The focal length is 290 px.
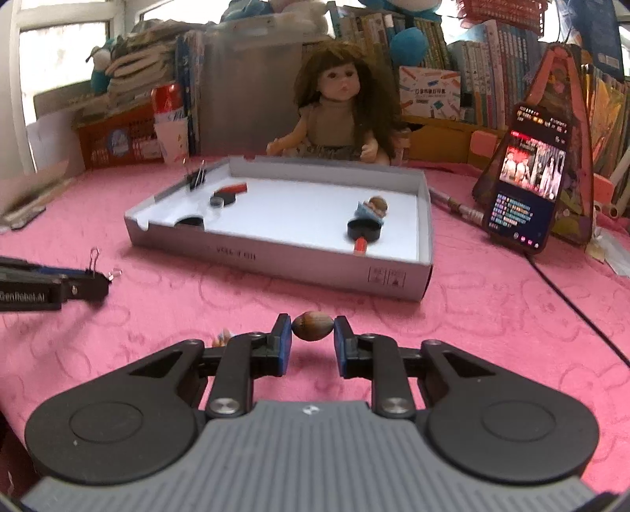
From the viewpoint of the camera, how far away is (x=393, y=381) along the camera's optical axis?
0.067 meters

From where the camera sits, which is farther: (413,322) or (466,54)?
(466,54)

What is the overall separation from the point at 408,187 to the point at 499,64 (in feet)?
1.160

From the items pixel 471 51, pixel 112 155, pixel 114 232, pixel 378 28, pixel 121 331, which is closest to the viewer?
pixel 121 331

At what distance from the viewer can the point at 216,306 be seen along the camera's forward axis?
21.1 cm

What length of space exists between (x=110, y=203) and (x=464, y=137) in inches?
25.17

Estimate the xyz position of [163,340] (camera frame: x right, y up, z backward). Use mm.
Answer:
(-102, -63, -179)

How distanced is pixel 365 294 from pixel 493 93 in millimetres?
495

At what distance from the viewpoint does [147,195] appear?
417 millimetres

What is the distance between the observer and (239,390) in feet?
0.205

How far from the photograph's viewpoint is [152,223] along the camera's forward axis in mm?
252

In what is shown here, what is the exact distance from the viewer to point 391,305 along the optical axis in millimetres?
209

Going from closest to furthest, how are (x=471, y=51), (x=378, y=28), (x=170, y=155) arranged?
(x=471, y=51)
(x=378, y=28)
(x=170, y=155)

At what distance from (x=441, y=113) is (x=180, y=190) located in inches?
18.28

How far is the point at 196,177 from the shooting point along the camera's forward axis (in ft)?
1.234

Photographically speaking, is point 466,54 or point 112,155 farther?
point 112,155

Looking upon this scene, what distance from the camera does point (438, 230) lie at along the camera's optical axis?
303 mm

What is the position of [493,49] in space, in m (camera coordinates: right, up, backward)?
(0.347, 0.381, -0.377)

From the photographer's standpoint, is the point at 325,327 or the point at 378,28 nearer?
the point at 325,327

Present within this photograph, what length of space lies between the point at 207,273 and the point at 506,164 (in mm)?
329

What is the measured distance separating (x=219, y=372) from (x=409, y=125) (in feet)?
1.760

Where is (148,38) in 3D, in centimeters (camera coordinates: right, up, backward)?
(-36.8, 48.2, -45.9)

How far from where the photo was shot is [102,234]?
315 mm
